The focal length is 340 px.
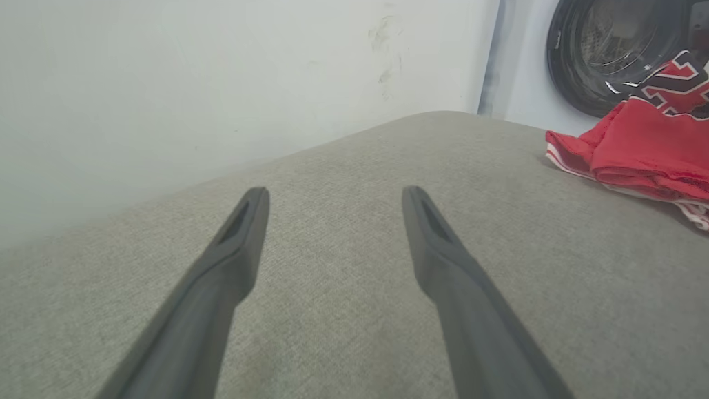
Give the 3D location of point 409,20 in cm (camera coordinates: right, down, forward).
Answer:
(12.3, -40.1, 72.5)

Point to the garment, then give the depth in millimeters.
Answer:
[673, 156], 293 millimeters

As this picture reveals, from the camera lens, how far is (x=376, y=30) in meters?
0.67

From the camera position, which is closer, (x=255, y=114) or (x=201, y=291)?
(x=201, y=291)

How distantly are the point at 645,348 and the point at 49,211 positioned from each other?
568mm

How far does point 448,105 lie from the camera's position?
975 mm

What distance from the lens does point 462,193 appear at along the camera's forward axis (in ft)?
1.00

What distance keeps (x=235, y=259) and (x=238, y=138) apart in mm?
501

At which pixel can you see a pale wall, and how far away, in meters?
(185, 38), 0.431 meters

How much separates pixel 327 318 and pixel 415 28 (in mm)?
741

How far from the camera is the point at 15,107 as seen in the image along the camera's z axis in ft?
1.11

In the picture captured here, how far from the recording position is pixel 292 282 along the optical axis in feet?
0.67

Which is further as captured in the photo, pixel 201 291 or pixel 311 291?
pixel 311 291

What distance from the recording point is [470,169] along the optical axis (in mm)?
350

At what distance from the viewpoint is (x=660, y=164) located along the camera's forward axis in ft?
0.95

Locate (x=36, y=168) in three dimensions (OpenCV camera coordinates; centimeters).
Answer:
(-36.9, -3.5, 37.1)

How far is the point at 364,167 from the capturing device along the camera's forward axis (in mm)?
354

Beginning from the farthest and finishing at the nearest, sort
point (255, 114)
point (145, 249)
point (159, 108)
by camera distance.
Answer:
1. point (255, 114)
2. point (159, 108)
3. point (145, 249)

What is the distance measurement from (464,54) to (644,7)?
491 mm

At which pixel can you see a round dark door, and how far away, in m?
(631, 26), 0.887 m
